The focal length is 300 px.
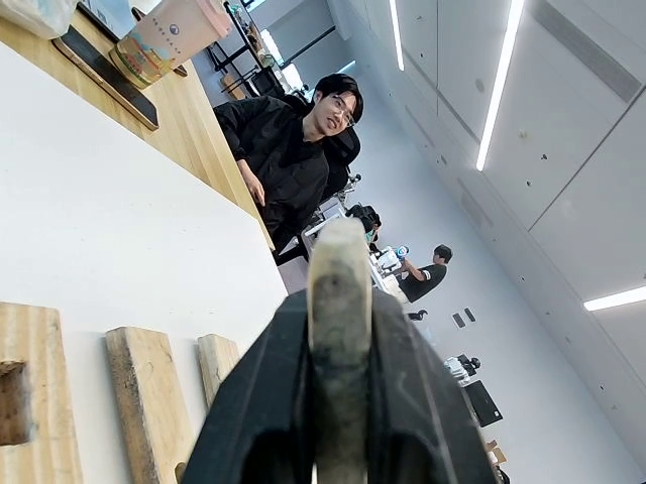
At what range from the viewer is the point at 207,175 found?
1.914 feet

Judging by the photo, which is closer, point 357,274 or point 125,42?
point 357,274

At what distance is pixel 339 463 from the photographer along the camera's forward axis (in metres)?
0.067

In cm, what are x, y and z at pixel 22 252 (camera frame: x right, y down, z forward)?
(-20.3, -0.9, 19.9)

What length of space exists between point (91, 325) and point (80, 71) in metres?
0.364

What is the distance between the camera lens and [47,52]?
13.40 inches

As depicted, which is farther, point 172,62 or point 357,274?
point 172,62

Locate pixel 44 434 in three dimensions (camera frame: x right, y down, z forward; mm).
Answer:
(-131, 76, 136)

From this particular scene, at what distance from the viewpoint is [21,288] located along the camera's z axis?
0.187 m

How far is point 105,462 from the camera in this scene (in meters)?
0.180

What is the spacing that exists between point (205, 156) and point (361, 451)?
0.677 meters

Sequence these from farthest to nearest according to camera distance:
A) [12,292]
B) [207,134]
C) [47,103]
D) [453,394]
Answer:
[207,134]
[47,103]
[12,292]
[453,394]

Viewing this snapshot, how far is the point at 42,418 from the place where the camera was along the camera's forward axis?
13.9 cm

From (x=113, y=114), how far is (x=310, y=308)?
1.608 ft

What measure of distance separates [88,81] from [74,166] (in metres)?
0.200

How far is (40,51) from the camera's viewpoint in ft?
1.083

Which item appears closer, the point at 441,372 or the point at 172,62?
the point at 441,372

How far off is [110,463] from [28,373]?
78 mm

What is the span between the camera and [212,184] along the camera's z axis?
584mm

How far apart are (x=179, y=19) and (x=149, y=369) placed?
508mm

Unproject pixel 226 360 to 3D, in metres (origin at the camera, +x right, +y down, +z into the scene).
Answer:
(-0.103, 0.092, 0.296)

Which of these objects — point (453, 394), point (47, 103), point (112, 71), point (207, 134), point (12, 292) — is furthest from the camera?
point (207, 134)

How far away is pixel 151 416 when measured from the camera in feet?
0.641
